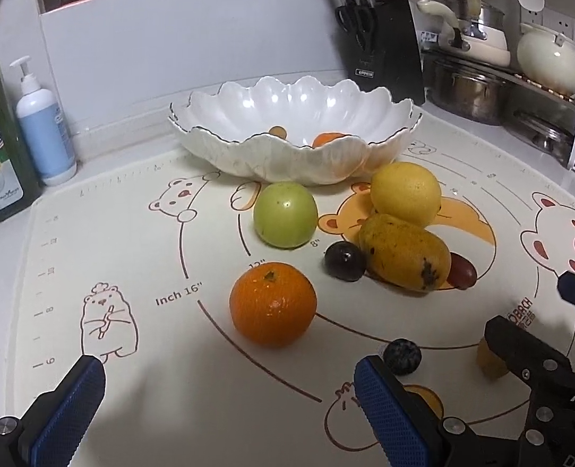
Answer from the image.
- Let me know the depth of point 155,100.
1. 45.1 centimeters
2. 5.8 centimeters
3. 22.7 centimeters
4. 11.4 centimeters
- 1
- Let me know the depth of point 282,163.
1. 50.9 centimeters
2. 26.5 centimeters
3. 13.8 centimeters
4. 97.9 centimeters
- 2
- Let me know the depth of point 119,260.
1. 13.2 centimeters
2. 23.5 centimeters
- 2
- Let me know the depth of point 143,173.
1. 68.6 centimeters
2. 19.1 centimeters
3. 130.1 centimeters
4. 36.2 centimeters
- 4
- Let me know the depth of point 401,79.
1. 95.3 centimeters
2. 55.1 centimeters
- 2
